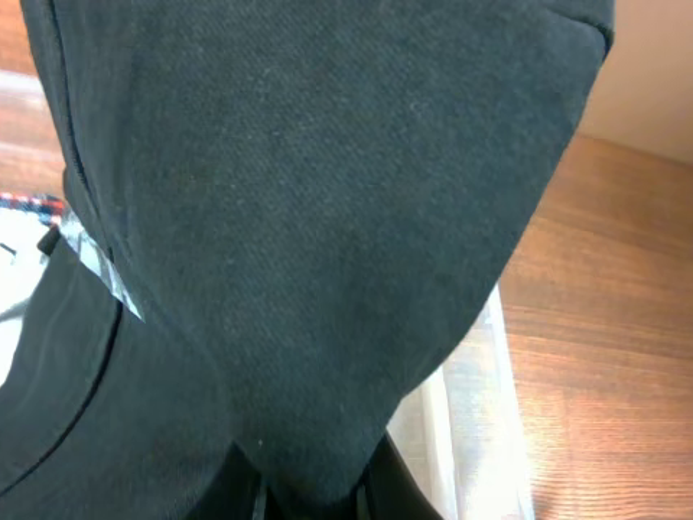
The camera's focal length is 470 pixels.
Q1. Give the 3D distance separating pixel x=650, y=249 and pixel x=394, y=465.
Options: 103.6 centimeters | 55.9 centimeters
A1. 55.9 centimeters

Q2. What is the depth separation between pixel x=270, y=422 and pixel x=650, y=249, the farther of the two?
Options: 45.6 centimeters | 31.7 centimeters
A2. 45.6 centimeters

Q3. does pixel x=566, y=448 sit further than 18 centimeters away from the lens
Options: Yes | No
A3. Yes

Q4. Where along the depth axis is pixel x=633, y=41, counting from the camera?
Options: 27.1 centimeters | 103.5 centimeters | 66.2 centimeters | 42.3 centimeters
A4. 42.3 centimeters

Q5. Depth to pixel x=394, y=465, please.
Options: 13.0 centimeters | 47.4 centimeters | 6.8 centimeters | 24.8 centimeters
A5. 6.8 centimeters

